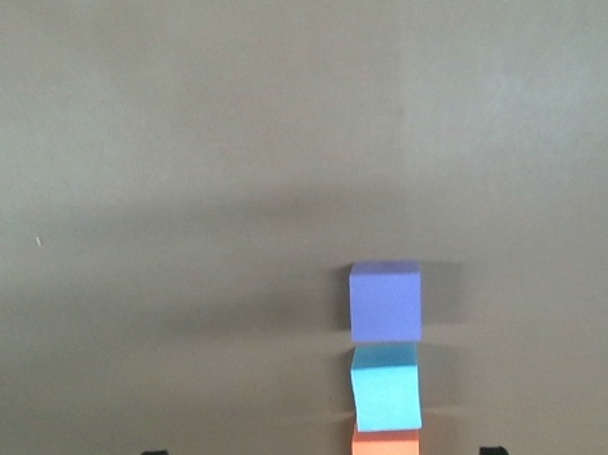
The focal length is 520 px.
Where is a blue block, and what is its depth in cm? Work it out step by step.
Location: (385, 376)
Opposite edges: (353, 389), (418, 385)
Apparent span = sqrt((418 - 353)^2 + (389 - 385)^2) = 65 px
Physical span ≈ 5.8 cm
Depth = focal length * physical span / apparent span = 520 * 5.8 / 65 = 46.4 cm
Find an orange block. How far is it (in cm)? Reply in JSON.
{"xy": [385, 454], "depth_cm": 47.8}
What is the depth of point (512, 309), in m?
0.500
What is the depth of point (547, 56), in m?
0.446
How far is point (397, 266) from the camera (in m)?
0.476
